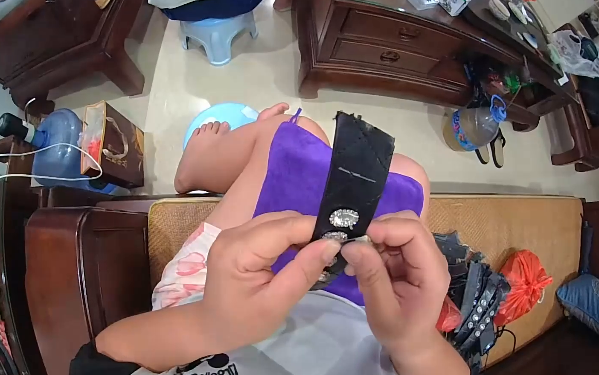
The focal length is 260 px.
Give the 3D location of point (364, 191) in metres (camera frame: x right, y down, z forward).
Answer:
(0.038, 0.002, 0.151)

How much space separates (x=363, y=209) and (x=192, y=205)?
0.441 metres

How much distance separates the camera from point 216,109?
0.744m

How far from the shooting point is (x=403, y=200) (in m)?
0.410

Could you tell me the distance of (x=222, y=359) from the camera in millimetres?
189

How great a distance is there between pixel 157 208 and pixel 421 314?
0.522 meters

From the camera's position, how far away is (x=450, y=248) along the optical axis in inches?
21.55

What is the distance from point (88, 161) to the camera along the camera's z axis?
59.9cm

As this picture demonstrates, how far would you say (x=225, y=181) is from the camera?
0.462 m

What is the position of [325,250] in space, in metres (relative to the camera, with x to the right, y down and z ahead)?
(0.017, 0.039, 0.160)

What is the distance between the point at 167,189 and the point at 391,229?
0.960 meters

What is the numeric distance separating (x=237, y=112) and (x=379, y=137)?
26.75 inches

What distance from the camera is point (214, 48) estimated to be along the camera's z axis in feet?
3.055

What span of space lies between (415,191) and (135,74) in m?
1.056

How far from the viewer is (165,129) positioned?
938 mm

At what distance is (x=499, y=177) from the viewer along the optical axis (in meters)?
1.116

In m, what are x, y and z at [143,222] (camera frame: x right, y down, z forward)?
(-0.328, 0.070, 0.481)

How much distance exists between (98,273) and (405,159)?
1.812ft
